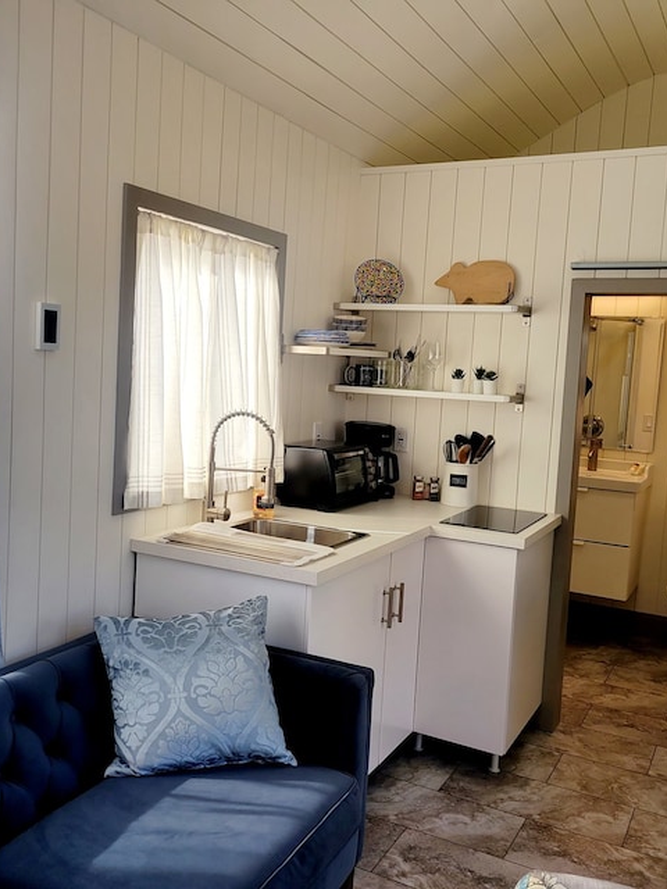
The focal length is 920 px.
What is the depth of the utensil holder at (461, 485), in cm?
385.9
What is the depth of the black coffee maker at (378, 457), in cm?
406.2
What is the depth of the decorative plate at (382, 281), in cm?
402.0
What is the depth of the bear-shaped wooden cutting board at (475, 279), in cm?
383.6
